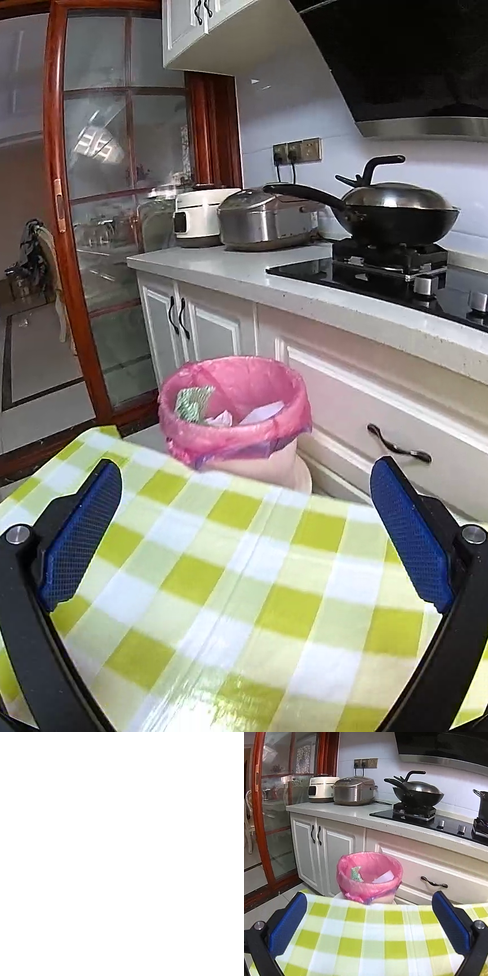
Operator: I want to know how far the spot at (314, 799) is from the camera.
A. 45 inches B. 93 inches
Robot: A.
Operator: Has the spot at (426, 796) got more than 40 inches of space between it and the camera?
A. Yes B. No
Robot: B.
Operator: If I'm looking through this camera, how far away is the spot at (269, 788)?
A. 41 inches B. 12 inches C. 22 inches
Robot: A.
